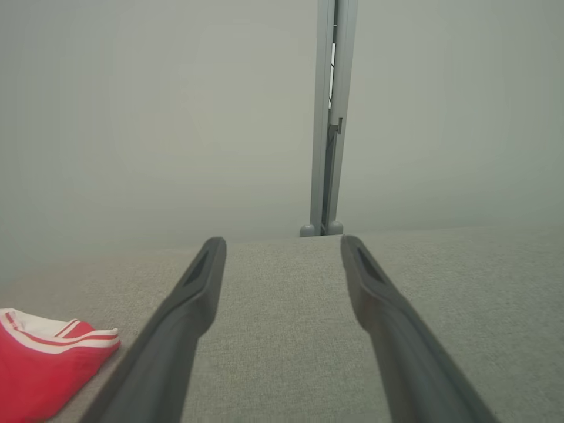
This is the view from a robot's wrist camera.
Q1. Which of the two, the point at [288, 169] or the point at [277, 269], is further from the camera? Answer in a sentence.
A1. The point at [288, 169] is the farther one.

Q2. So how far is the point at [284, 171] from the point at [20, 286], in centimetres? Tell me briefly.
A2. About 51.3 centimetres apart.

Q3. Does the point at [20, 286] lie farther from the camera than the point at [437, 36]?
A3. No.

